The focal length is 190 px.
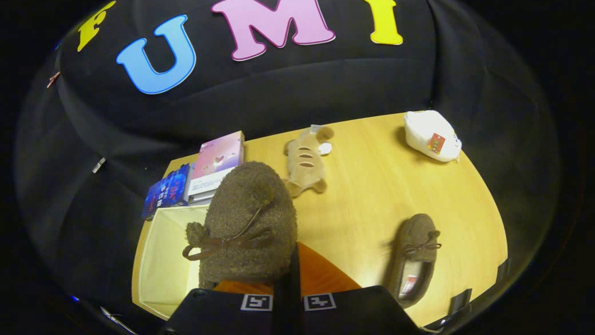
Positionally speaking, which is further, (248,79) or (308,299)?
(248,79)

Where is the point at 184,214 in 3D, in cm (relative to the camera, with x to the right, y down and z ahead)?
(-24.2, 11.6, 34.1)

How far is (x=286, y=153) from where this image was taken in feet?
1.986

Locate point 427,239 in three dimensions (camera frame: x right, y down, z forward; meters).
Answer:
(0.236, 0.145, 0.254)

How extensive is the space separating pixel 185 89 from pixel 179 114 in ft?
0.445

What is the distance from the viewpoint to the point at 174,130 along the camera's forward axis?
0.694 meters

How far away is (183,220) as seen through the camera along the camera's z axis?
360 millimetres

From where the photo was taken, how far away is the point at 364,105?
2.437ft

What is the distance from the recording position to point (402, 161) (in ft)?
1.595

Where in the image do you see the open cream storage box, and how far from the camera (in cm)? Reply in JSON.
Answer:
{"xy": [166, 253], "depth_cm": 31.3}

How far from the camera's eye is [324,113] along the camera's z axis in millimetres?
753

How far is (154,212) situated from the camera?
1.635 feet

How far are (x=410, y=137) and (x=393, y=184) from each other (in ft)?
0.551

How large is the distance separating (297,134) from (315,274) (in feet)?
2.071

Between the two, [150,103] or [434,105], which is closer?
[150,103]

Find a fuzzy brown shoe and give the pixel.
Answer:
(250, 224)

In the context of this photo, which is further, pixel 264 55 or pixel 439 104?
pixel 439 104

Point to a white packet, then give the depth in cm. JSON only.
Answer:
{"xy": [431, 137], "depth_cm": 38.2}

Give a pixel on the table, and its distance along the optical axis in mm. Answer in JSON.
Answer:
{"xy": [375, 196], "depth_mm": 432}

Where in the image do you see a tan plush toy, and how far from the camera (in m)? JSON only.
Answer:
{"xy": [306, 162], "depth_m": 0.479}

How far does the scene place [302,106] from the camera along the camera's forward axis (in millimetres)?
711

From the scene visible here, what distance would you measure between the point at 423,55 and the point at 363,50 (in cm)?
33.9
